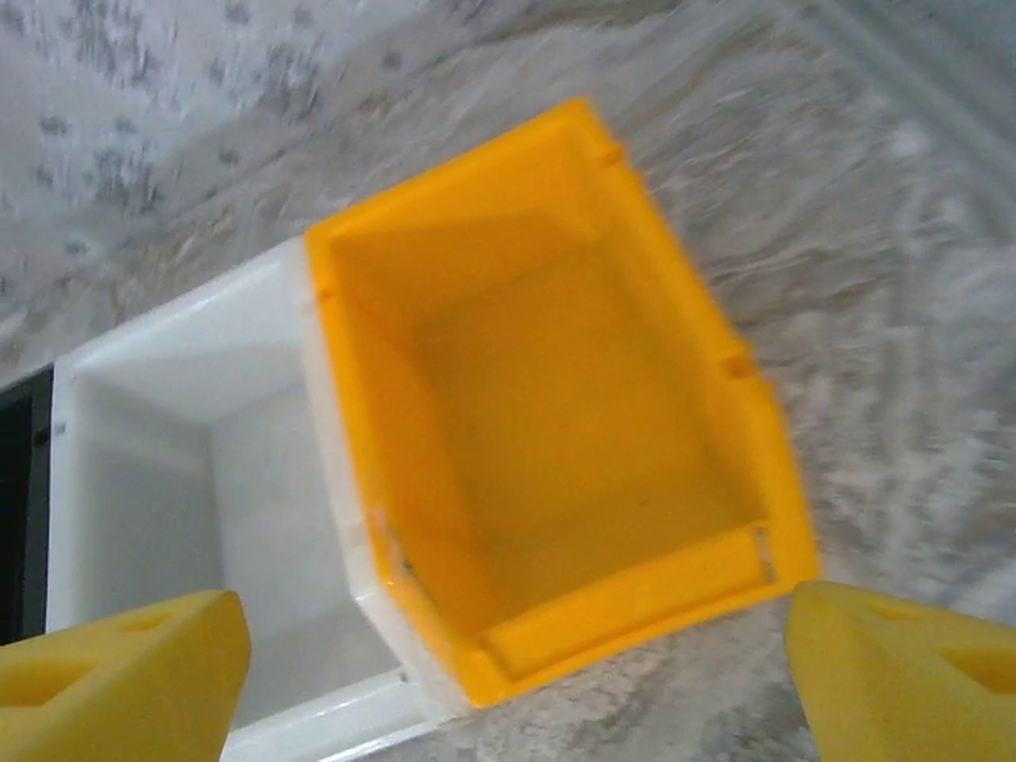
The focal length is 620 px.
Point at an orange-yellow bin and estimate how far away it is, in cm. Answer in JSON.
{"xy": [577, 475], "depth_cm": 25.3}
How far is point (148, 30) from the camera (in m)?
0.308
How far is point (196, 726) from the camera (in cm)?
8.0
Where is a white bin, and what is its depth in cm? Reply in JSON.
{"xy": [192, 467], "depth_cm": 30.0}
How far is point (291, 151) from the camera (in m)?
0.386
